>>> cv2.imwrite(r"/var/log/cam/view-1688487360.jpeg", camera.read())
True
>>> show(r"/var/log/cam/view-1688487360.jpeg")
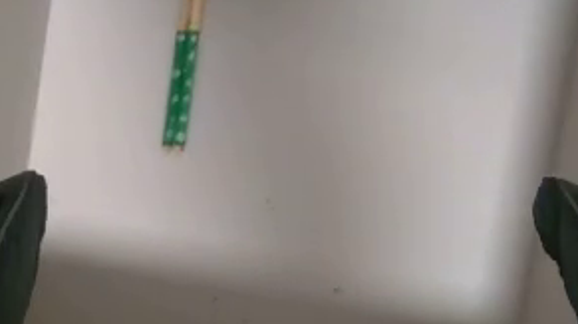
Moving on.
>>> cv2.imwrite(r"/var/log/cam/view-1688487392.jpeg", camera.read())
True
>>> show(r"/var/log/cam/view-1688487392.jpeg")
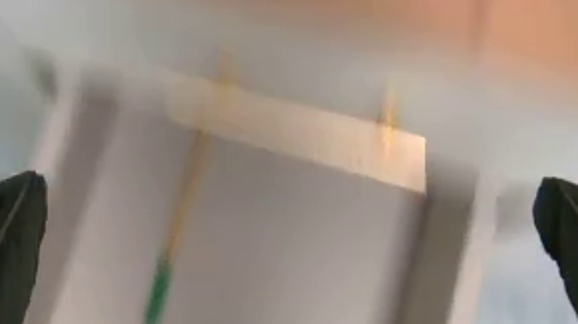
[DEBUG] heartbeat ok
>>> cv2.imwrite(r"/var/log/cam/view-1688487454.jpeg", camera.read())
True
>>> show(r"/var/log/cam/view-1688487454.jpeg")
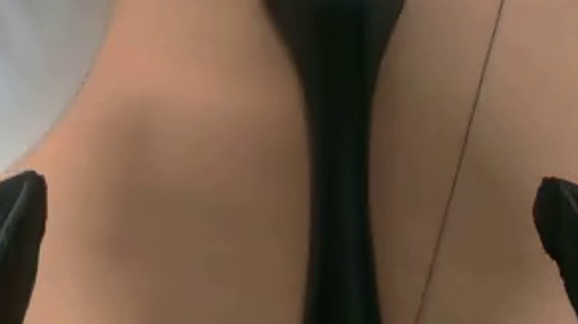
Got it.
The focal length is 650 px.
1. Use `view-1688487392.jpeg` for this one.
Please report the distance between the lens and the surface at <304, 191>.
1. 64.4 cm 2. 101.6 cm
1. 64.4 cm
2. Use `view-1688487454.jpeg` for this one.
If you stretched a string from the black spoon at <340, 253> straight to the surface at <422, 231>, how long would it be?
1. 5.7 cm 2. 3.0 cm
2. 3.0 cm
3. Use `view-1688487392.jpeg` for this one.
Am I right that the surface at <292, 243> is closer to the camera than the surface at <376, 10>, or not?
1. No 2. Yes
1. No
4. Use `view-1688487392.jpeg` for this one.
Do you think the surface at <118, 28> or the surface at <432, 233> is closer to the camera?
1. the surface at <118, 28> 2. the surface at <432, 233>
1. the surface at <118, 28>
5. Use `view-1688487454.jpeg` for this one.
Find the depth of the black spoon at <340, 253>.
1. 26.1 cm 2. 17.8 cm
2. 17.8 cm
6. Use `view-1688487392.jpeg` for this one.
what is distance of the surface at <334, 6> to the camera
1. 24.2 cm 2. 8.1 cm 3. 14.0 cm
1. 24.2 cm
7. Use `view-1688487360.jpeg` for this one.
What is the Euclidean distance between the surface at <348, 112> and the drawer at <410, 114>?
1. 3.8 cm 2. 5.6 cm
1. 3.8 cm
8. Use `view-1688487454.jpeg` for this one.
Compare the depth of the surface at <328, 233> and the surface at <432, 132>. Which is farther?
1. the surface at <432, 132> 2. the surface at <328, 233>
1. the surface at <432, 132>
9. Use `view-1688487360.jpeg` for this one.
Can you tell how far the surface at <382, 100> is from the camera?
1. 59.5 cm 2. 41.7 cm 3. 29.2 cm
2. 41.7 cm
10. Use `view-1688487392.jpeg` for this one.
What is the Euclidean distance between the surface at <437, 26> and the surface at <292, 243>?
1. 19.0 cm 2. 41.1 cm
2. 41.1 cm
